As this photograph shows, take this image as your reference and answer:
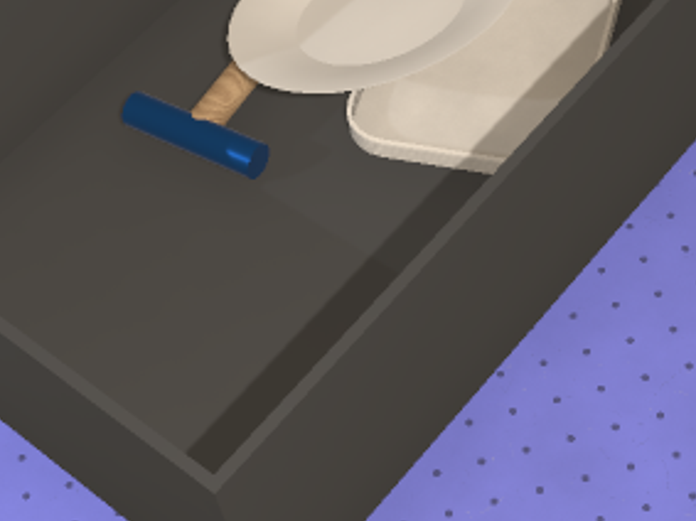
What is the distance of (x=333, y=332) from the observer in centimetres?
112.4

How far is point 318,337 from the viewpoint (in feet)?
3.69

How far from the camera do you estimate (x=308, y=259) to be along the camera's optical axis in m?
1.16

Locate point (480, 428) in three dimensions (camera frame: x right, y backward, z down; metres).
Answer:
(0.081, -1.075, 0.102)

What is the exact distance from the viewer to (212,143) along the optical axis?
119.7 cm

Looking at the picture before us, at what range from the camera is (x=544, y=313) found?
3.660ft

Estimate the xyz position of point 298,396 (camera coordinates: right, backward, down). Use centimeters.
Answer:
(-2.6, -90.4, 7.0)

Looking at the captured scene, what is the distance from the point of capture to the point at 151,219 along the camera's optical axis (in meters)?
1.20

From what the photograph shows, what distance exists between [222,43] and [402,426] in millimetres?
388

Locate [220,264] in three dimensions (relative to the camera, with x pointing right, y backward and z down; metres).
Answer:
(-0.086, -1.167, 0.003)

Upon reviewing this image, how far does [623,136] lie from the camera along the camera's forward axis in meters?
1.08

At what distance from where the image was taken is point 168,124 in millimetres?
1212

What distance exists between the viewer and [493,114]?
1208 mm
